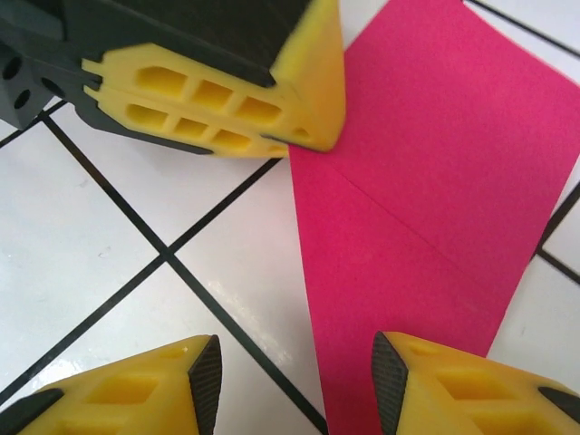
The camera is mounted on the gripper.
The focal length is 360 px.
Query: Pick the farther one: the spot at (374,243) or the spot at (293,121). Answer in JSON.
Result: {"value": "spot at (374,243)"}
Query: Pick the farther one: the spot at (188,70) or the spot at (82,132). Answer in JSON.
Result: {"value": "spot at (82,132)"}
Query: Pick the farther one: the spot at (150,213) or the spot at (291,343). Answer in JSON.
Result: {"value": "spot at (150,213)"}
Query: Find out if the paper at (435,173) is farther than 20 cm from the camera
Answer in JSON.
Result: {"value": false}
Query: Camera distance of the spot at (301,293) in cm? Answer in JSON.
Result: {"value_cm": 13.3}
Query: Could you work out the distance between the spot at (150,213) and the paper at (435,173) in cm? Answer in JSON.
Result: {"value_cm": 11.5}
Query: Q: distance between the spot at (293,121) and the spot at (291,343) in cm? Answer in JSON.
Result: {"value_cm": 7.7}
